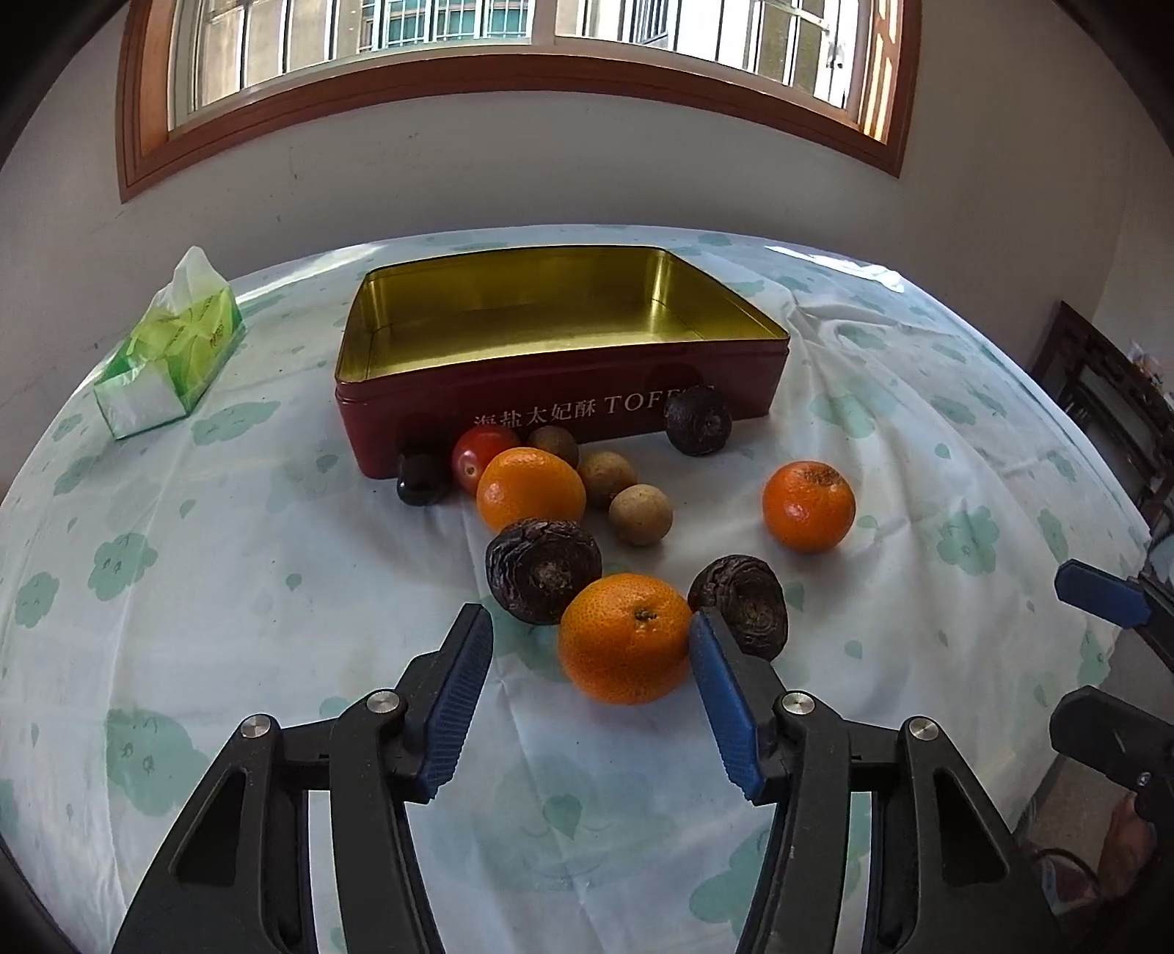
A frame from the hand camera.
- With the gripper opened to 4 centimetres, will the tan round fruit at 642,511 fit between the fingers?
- Yep.
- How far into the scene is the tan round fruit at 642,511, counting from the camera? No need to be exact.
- 17 centimetres.
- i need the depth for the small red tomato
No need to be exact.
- 18 centimetres.
